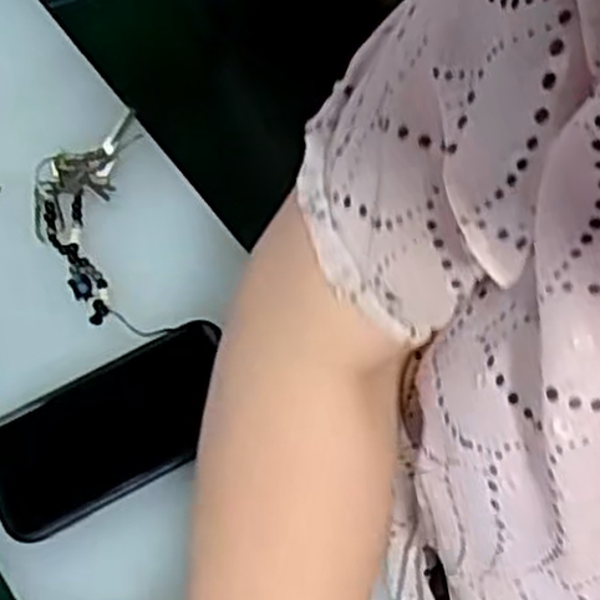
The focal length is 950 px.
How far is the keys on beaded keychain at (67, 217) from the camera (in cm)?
65.3
